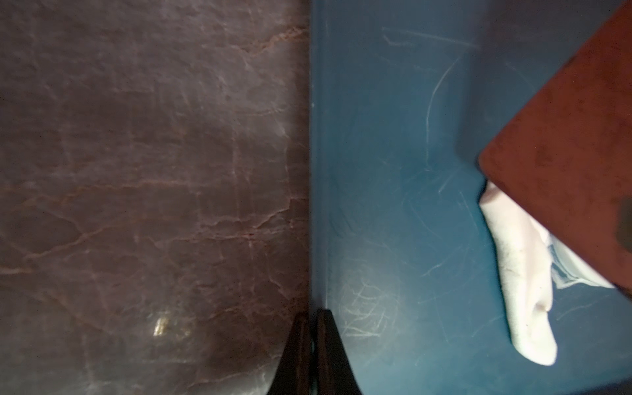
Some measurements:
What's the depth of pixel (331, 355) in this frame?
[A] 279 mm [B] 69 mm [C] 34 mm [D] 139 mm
[B]
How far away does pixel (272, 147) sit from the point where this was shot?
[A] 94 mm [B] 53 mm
[A]
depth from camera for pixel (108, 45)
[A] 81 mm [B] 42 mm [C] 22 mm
[A]
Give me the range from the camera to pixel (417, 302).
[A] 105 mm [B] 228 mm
[A]
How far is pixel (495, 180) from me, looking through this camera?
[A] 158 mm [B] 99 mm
[B]
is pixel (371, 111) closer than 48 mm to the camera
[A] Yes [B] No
[B]
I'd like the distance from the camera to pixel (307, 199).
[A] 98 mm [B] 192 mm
[A]
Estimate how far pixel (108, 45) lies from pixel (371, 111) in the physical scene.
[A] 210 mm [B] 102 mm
[B]
